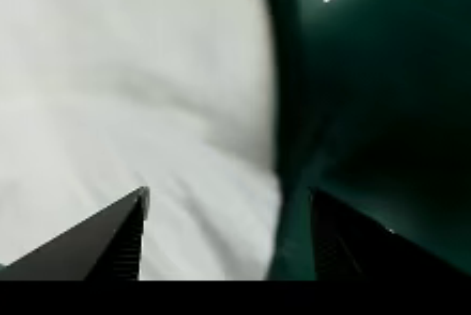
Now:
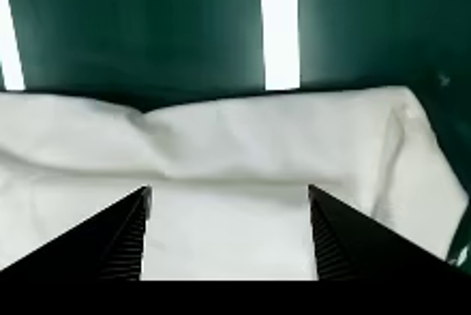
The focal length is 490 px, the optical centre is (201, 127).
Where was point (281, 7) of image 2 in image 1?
out of view
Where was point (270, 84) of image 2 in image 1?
out of view
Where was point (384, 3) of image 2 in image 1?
out of view
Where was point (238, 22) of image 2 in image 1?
out of view
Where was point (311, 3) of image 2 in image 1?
out of view
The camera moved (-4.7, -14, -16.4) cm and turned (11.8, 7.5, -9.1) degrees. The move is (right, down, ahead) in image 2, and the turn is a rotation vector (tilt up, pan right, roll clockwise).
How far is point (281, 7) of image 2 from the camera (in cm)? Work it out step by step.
Match in image 1: out of view, so can't triangulate
Depth ≈ 26.0 cm
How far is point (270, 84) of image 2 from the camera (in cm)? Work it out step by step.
Match in image 1: out of view, so can't triangulate
Depth ≈ 27.7 cm
